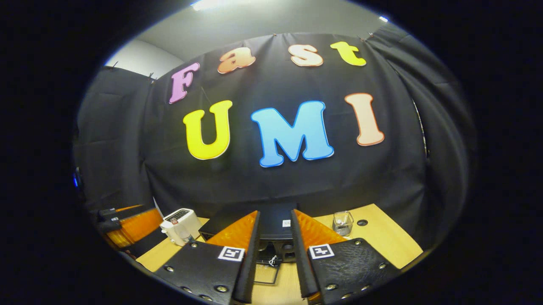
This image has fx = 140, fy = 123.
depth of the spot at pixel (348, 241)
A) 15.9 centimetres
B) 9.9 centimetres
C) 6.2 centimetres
C

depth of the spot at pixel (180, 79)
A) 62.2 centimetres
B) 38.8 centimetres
A

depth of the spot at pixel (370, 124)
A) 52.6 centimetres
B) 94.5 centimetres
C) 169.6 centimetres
A

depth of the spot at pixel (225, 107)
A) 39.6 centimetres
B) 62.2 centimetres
B

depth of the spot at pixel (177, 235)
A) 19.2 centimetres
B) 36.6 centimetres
B

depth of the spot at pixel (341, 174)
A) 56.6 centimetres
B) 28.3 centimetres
A

